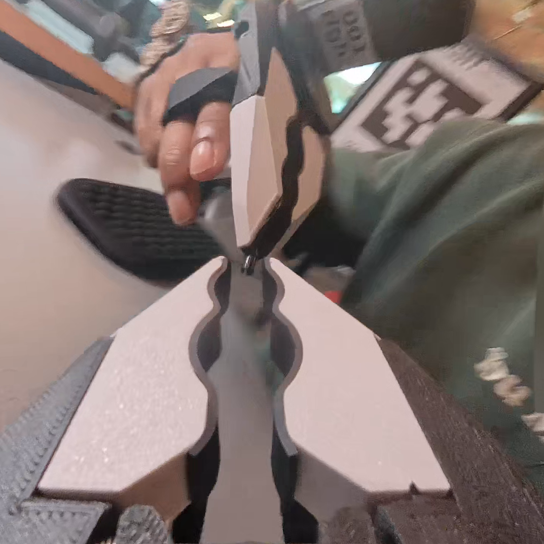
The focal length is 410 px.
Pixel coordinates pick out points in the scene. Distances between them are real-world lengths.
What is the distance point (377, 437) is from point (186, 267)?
325 millimetres

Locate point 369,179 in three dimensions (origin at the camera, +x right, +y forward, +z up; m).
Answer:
(0.097, 0.431, 0.091)

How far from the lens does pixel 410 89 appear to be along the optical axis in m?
0.749

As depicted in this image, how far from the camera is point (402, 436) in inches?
2.85

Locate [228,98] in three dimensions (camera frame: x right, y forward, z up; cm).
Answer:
(-2.1, 19.2, 7.8)

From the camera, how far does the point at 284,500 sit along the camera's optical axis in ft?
0.758

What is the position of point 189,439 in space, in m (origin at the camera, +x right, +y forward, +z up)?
(-0.015, 0.069, -0.030)

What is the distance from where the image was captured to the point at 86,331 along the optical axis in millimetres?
244

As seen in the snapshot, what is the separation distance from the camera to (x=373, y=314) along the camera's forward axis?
1.079 ft

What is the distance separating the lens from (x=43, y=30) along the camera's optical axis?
0.542m

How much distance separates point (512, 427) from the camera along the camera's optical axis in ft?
0.752

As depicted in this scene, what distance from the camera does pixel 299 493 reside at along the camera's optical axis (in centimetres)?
7.1

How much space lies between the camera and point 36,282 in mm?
251
